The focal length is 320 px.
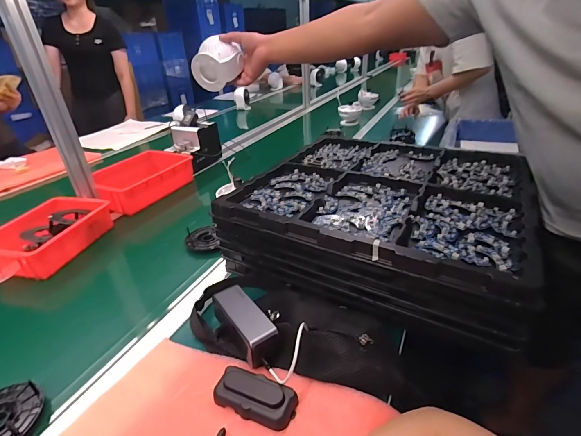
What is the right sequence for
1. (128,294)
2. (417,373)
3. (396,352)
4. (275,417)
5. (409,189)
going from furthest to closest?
(417,373) > (128,294) > (409,189) > (396,352) > (275,417)

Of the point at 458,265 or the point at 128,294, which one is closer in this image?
the point at 458,265

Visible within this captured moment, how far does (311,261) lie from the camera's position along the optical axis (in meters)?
0.546

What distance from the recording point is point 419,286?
0.461 metres

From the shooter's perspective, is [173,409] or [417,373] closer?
[173,409]

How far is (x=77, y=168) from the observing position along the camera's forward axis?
83.3cm

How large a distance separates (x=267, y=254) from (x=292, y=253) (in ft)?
0.200

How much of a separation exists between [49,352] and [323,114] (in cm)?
184.5

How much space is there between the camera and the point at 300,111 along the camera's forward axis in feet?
6.719

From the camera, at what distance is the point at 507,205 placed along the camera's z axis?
57.4 centimetres

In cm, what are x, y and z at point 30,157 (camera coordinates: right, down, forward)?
(-105.7, -24.4, 131.2)

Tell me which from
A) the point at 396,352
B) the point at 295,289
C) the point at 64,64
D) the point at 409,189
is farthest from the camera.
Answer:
the point at 64,64

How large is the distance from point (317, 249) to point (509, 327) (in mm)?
277

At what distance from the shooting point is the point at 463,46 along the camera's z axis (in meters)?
1.255

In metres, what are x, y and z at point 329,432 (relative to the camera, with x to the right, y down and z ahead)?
(0.047, 0.256, 0.387)

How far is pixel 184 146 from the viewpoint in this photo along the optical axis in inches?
45.55

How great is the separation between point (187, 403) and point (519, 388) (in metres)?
1.010

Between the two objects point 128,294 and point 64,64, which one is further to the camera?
point 64,64

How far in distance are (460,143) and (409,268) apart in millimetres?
1019

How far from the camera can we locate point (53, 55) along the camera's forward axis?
5.927 ft

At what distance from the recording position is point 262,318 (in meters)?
0.486

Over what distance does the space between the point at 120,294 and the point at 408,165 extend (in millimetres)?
929

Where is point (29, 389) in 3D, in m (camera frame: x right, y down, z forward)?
(-0.360, 0.237, 0.445)
